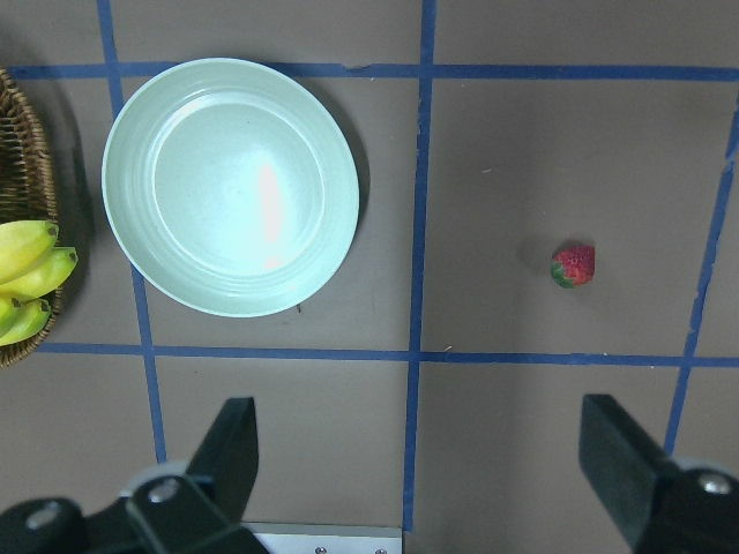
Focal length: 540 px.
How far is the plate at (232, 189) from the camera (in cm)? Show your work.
Physical size: about 19.5 cm
Edge pixels: (135, 92), (325, 282)
Apparent size = sqrt((325 - 135)^2 + (282 - 92)^2) = 269 px
Depth = focal length * physical size / apparent size = 540 * 19.5 / 269 = 39.1 cm
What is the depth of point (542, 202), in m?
0.429
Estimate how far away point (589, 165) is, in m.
0.418
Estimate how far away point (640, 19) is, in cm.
38.5
